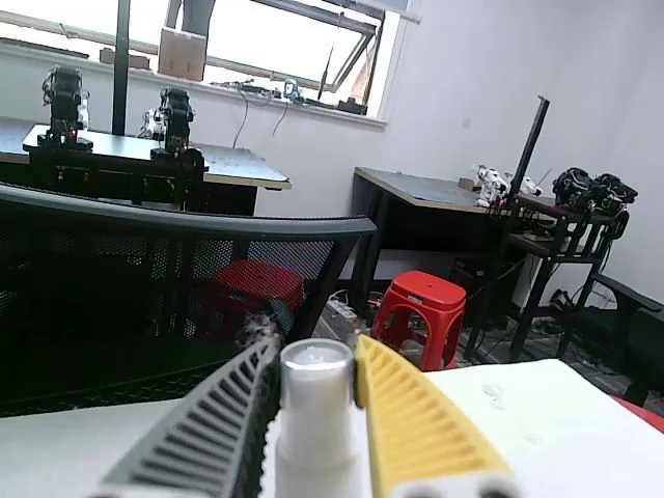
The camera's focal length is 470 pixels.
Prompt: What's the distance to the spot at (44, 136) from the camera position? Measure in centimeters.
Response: Close to 103.6 centimeters.

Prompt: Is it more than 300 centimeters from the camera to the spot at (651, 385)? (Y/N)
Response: N

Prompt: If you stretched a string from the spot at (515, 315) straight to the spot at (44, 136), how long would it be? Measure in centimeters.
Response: I get 242.7 centimeters.

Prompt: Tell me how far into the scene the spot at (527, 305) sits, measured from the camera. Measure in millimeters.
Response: About 2065 millimeters from the camera.

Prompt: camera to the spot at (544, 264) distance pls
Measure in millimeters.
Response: Roughly 1880 millimeters from the viewpoint.

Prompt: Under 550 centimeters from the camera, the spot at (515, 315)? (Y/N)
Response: Y

